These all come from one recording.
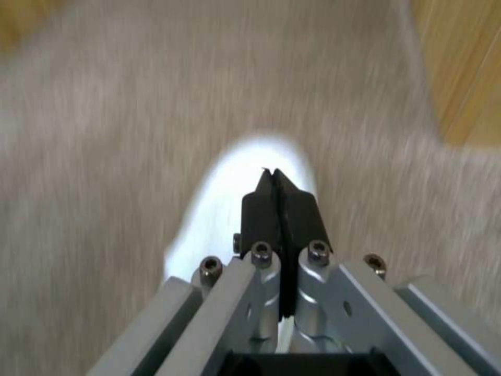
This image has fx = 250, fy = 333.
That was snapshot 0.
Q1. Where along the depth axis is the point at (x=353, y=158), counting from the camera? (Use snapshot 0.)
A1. 0.236 m.

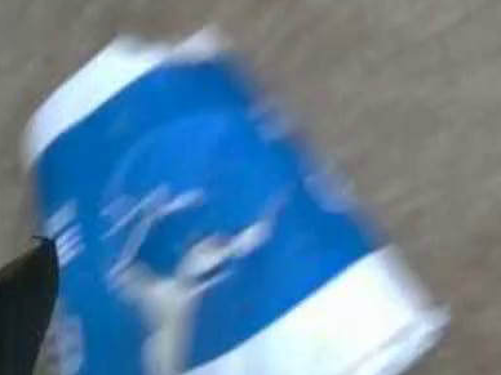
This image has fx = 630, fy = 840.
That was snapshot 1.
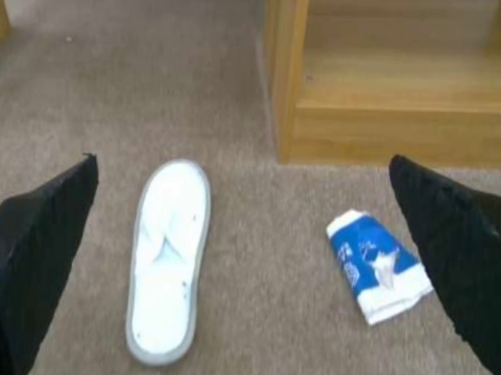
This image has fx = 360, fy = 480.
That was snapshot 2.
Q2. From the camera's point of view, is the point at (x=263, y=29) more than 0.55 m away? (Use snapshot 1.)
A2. No.

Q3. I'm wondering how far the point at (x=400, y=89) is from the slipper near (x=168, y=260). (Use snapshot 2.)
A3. 0.421 m.

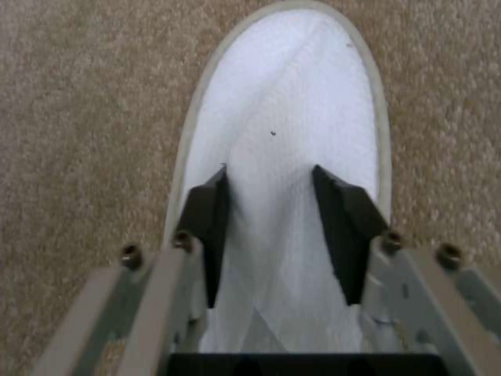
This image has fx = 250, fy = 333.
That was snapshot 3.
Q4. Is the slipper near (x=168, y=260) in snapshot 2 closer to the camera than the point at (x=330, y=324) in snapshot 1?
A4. No.

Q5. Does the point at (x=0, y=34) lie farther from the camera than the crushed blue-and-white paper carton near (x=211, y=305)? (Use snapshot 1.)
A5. Yes.

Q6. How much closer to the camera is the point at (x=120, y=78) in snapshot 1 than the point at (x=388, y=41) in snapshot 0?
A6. 0.100 m.

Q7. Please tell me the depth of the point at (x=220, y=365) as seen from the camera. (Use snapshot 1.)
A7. 0.175 m.

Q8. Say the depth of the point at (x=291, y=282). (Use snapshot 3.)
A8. 0.116 m.

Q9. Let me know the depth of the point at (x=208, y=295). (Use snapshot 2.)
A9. 0.462 m.

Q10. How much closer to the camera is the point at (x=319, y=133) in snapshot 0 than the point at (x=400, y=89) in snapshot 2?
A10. 0.346 m.

